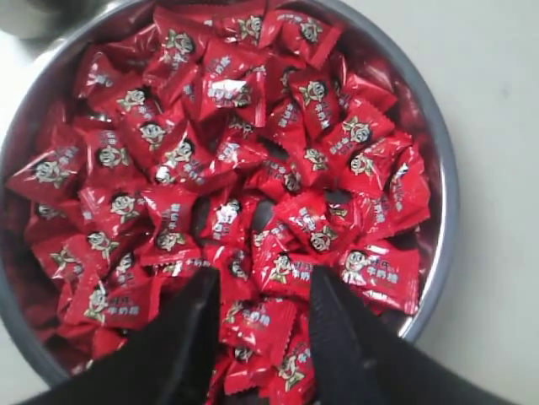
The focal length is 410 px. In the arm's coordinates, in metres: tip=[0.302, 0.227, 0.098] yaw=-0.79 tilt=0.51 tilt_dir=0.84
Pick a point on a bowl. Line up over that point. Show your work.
Bowl: pixel (373, 54)
Spot straight below the gripper: (269, 274)
Offset right in the picture: about 0.055 m
Offset up in the picture: about 0.118 m
Picture right, in the arm's axes = (cos(yaw), sin(yaw)) = (cos(-0.79), sin(-0.79)) = (0.704, -0.710)
Picture up, in the arm's axes = (-sin(yaw), cos(yaw)) = (0.710, 0.704)
Move = offset right * picture right + offset up * picture up = 0.055 * (0.704, -0.710) + 0.118 * (0.710, 0.704) = (0.122, 0.044) m
Goal = tip + move = (0.302, 0.227) + (0.122, 0.044) = (0.424, 0.271) m
Length of the move = sqrt(0.122^2 + 0.044^2) = 0.130 m
Lined up before moving (within 0.02 m)? 0.130 >= 0.02, so no
